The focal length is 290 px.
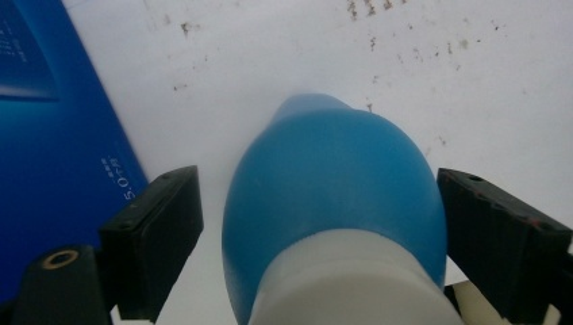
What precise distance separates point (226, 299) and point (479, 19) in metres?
0.291

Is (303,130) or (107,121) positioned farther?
(107,121)

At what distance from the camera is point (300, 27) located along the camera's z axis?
0.203m

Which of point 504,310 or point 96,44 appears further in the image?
point 96,44

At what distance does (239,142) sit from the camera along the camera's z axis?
8.78 inches

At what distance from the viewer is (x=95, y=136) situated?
0.191m

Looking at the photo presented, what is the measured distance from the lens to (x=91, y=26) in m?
0.207

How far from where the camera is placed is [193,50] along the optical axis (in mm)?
209

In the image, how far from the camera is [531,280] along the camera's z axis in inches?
2.62

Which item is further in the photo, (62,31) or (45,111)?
(62,31)

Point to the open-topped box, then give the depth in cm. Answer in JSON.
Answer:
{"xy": [54, 136], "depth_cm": 16.1}

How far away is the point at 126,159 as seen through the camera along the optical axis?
0.704 feet

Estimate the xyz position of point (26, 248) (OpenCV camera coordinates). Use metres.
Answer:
(-0.114, 0.037, 0.127)

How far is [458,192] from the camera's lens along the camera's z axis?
0.087m

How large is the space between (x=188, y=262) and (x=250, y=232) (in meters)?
0.213

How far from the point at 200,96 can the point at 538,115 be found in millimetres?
246

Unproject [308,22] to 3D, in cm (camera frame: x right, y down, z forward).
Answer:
(1.5, -9.8, 20.3)

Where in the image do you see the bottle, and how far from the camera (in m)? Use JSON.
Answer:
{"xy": [331, 183], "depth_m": 0.057}

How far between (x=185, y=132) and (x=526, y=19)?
25.2cm
